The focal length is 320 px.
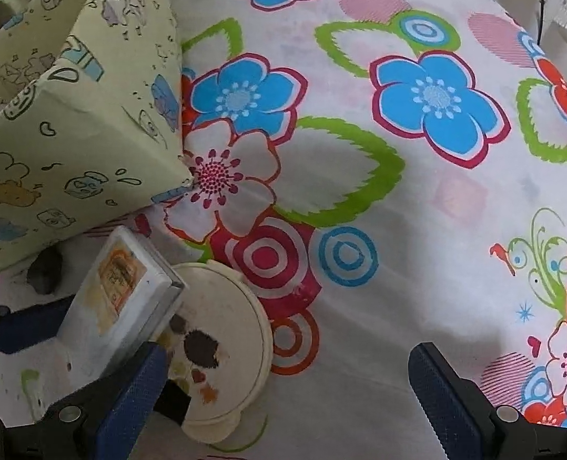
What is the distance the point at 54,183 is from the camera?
4.45 inches

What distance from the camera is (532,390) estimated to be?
0.338 feet

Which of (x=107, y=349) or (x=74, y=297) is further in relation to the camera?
(x=74, y=297)

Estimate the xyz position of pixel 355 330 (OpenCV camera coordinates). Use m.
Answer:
(0.030, 0.042, 0.129)

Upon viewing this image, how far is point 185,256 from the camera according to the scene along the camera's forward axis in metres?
0.153

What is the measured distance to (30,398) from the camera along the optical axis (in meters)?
0.146

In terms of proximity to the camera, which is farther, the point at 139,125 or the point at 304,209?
the point at 304,209

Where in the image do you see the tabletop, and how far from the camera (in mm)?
[395,224], 139 mm

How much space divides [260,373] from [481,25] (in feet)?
0.881

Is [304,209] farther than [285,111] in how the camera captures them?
No

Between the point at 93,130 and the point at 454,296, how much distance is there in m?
0.158

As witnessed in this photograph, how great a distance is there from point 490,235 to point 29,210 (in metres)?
0.223

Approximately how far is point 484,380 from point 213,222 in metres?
0.148

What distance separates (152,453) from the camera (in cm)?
12.5

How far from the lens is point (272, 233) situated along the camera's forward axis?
0.487 ft

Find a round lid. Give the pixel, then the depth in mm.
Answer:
(222,345), 128 mm

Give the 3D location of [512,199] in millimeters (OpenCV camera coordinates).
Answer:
(114, -18, 132)

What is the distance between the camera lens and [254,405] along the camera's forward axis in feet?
0.414

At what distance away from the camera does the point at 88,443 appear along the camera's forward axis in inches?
2.19
